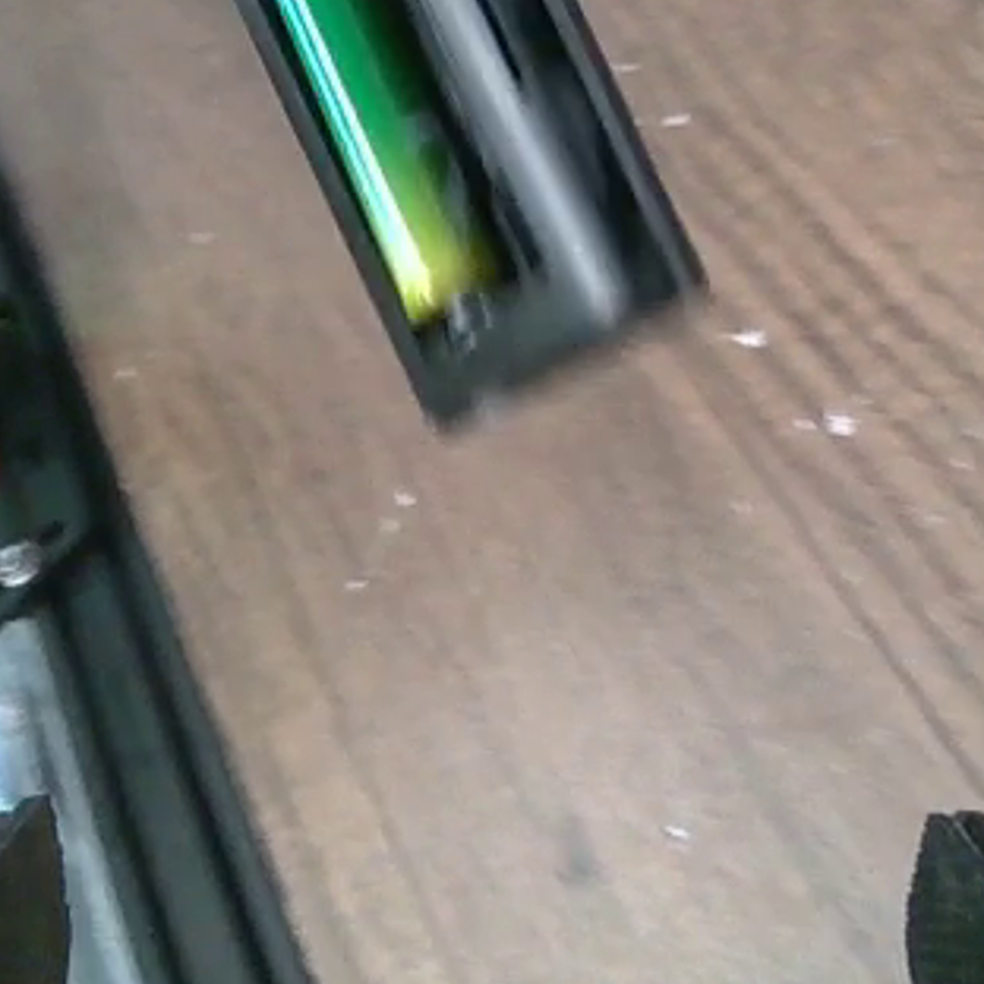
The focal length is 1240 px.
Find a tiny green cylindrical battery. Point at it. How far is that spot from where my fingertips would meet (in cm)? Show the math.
Where the fingertips would meet: at (534, 888), depth ≈ 9.5 cm
Tiny green cylindrical battery: at (354, 48), depth ≈ 11.2 cm
Forward = object depth - fingertip depth = 11.2 - 9.5 = 1.7 cm
Right of the fingertips ≈ -1.6 cm
Down from the fingertips ≈ -7.0 cm
Straight-line distance = √(forward² + right² + down²) = √(1.7² + (-1.6)² + (-7.0)²) = 7.4 cm
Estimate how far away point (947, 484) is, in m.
0.270
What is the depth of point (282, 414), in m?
0.387
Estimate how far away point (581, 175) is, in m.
0.101
